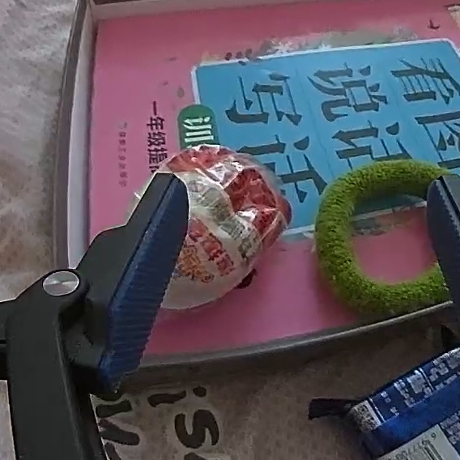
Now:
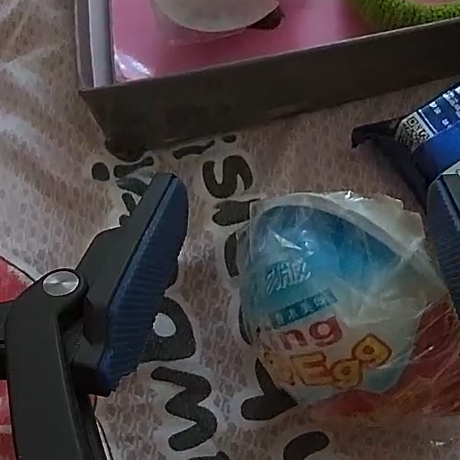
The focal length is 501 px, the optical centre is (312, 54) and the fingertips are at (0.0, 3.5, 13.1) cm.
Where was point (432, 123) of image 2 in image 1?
[380, 412]
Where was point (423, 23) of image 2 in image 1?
[385, 318]
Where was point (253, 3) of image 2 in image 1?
[223, 284]
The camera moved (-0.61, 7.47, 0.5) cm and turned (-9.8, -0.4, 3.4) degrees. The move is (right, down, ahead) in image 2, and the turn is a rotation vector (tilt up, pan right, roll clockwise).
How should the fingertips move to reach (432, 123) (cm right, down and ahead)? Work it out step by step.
Same point in image 1: (380, 412)
Lens distortion: too large to triangulate
Depth by eye: about 15.4 cm
Right of the camera = (x - centre x) * depth / focal length = (432 - 312) * 15.4 / 501 = 3.7 cm
Down from the camera = (y - centre y) * depth / focal length = (123 - 54) * 15.4 / 501 = 2.1 cm
Offset = (right, down, depth) - fingertips = (3.7, 2.1, 15.4) - (0.0, 3.5, 13.1) = (3.7, -1.4, 2.3) cm
Would the fingertips close on that exact spot? no
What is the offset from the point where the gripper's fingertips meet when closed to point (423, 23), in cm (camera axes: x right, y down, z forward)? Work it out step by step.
Same point in image 1: (385, 318)
Lens distortion: too large to triangulate
Depth by eye: about 16.7 cm
Right of the camera = (x - centre x) * depth / focal length = (423 - 312) * 16.7 / 501 = 3.7 cm
Down from the camera = (y - centre y) * depth / focal length = (23 - 54) * 16.7 / 501 = -1.0 cm
Offset = (right, down, depth) - fingertips = (3.7, -1.0, 16.7) - (0.0, 3.5, 13.1) = (3.7, -4.5, 3.6) cm
Would the fingertips close on that exact spot? no
